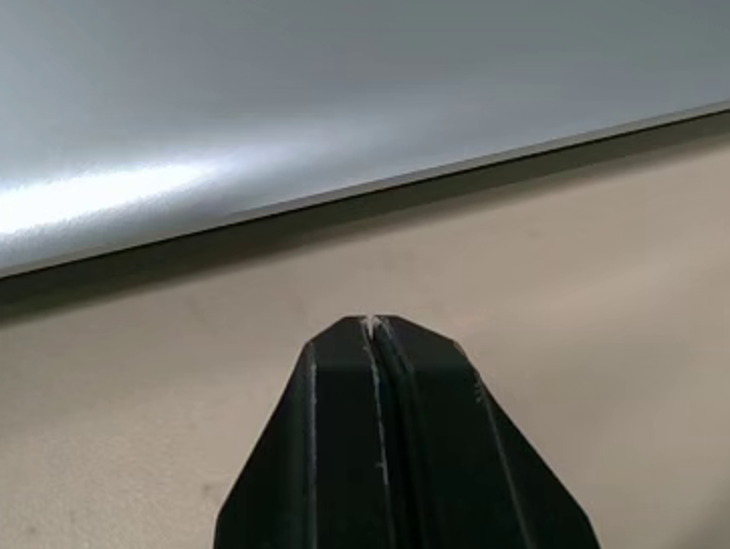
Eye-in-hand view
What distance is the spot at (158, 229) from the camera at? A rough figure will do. The camera is 12 cm from the spot at (158, 229).
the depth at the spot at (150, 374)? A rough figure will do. Somewhere near 11 cm.
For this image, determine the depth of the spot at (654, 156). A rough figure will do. Close to 15 cm.
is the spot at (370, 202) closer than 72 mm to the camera Nope.
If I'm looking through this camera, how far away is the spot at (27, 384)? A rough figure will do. It's 11 cm away.
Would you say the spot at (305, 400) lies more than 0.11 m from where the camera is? Nope.
